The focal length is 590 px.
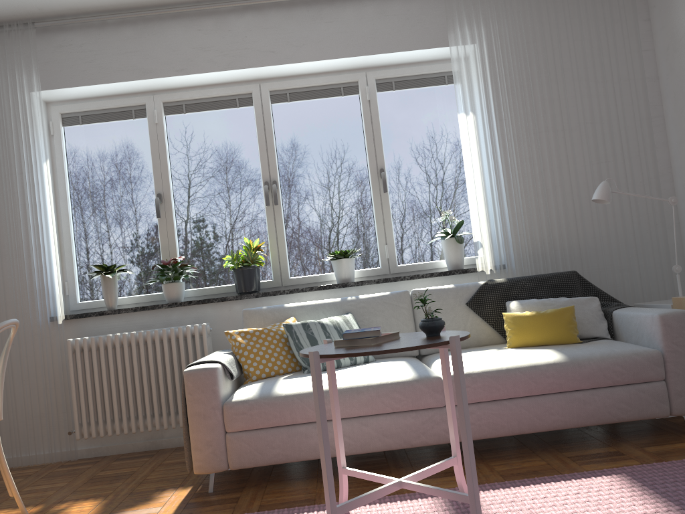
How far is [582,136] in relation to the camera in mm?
3937

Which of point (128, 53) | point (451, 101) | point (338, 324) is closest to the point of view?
point (338, 324)

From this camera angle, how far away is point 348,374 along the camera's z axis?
9.74 feet

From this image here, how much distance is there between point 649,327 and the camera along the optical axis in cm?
291

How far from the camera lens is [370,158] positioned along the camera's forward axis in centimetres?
420

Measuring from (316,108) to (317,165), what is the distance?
0.41 meters

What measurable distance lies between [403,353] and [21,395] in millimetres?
2466

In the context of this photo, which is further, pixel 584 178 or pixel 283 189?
pixel 283 189

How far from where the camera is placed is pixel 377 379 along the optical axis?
283cm

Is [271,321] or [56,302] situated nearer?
[271,321]

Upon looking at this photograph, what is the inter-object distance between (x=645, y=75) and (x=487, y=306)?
200 centimetres

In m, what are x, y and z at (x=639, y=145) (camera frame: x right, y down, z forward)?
(1.97, -0.81, 3.94)

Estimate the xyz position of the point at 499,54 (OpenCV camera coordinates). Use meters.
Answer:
(1.04, -1.41, 3.94)

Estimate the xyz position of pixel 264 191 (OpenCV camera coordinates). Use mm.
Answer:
(-539, -523, 4100)

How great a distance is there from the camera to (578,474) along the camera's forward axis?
2458mm

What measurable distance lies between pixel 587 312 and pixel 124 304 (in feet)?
9.86

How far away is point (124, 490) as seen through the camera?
3022mm

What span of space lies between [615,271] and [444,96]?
1682 millimetres

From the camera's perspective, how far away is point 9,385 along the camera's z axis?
380cm

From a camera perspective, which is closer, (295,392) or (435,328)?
(435,328)

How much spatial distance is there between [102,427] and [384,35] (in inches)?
123

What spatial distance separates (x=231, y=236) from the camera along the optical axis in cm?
420

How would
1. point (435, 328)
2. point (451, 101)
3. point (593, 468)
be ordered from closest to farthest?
point (435, 328), point (593, 468), point (451, 101)
